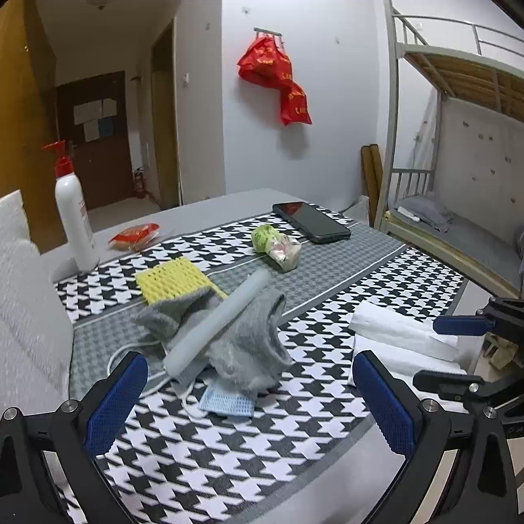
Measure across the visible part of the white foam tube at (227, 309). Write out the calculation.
Real span ~ 11.1 cm
Edge pixels: (166, 371), (267, 269)
Apparent span = sqrt((267 - 166)**2 + (371 - 269)**2) = 144 px
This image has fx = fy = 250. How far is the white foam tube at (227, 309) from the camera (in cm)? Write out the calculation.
Distance from the camera = focal length * real span / apparent span = 250 * 11.1 / 144 = 19.3 cm
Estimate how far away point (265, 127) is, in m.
1.282
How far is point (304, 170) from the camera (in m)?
1.608
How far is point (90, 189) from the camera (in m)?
2.928
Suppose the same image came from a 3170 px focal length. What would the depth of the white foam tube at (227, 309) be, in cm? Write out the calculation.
Distance from the camera = focal length * real span / apparent span = 3170 * 11.1 / 144 = 244.4 cm
